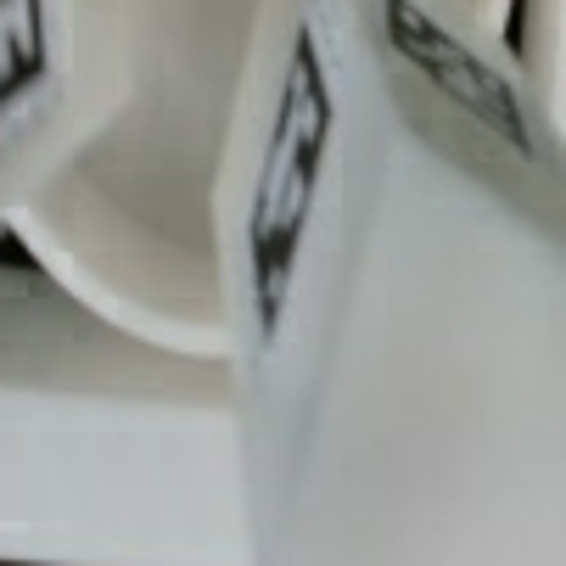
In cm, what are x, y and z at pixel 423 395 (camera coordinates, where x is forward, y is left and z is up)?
(9.2, -1.5, -0.7)

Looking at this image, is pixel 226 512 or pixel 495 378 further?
pixel 226 512

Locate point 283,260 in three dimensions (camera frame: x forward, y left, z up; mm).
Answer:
(115, 0, 2)

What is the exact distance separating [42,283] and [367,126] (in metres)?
0.107

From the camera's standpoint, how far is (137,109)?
17.3cm

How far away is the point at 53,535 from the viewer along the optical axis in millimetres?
171

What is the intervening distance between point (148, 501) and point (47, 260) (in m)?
0.031

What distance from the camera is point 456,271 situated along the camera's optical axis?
0.089 m

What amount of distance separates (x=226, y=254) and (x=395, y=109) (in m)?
0.057

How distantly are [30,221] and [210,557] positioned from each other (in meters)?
0.047

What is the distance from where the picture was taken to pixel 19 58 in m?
0.123

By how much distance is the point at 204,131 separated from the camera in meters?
0.173

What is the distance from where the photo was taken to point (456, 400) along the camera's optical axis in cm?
9.2

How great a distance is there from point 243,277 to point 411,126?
48 mm

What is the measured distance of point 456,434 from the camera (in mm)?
93

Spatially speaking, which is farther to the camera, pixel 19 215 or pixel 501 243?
pixel 19 215

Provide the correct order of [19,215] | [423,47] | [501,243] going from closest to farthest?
[501,243]
[423,47]
[19,215]

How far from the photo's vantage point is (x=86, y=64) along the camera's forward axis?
139 millimetres

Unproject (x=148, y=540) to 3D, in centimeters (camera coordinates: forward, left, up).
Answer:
(17.0, 2.5, -2.7)

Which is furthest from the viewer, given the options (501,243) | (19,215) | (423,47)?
(19,215)

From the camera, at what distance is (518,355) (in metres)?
0.090

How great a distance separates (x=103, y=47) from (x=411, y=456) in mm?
73

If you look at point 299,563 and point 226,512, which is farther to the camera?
point 226,512
